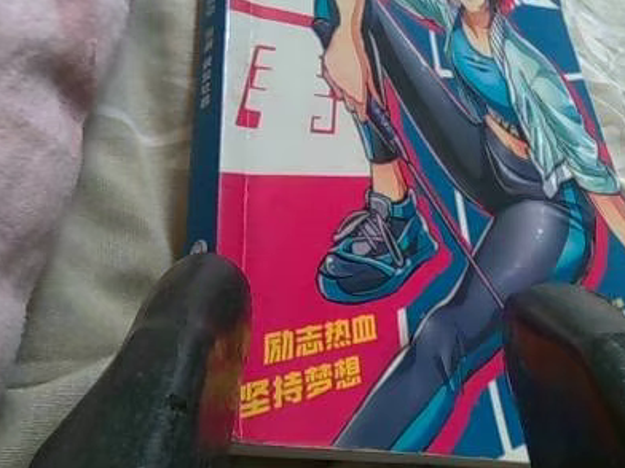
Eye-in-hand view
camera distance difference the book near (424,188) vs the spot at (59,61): 0.05m
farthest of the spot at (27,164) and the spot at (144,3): The spot at (144,3)
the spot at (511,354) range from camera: 0.10m
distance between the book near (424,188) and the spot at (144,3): 0.08m
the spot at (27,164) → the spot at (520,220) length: 0.13m
